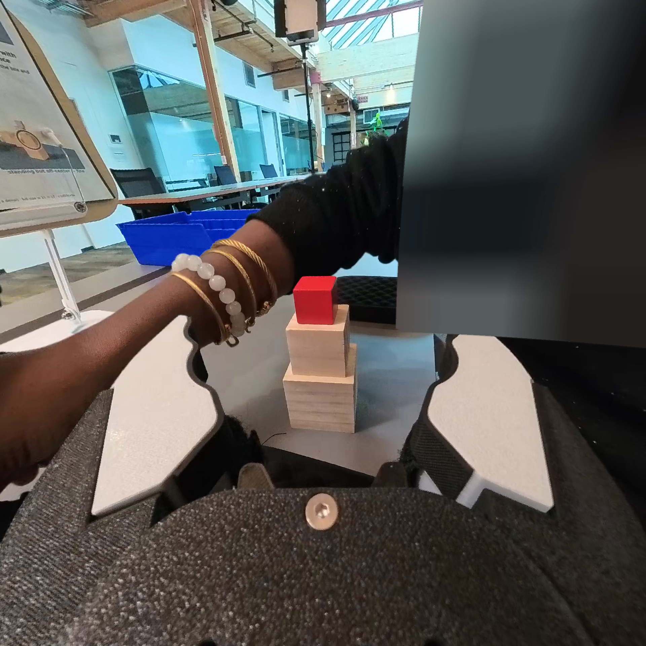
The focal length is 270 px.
By what amount is the stand seen at (42, 122) deeper than the red cube seen at (313, 299)? Answer: About 143 millimeters further away.
Give me the range from the camera to the larger wooden block seen at (320, 402). Answer: The depth is 198 millimeters.
I need to know if point (358, 228) is closer than 200 millimeters to the camera. True or false? Answer: false
how far between the red cube seen at (313, 299) and the stand seen at (42, 122) Answer: About 413 millimeters apart.
Is point (21, 393) or is point (554, 385) the farther one from the camera? Answer: It's point (554, 385).
What distance is point (383, 389) from the camera at? Answer: About 249 millimeters from the camera.
How much distance separates the camera from point (155, 299)? Answer: It's roughly 153 millimeters from the lens.
Which is closer to where the photo was taken from, point (36, 100) or point (178, 427)? Answer: It looks like point (178, 427) is nearer.
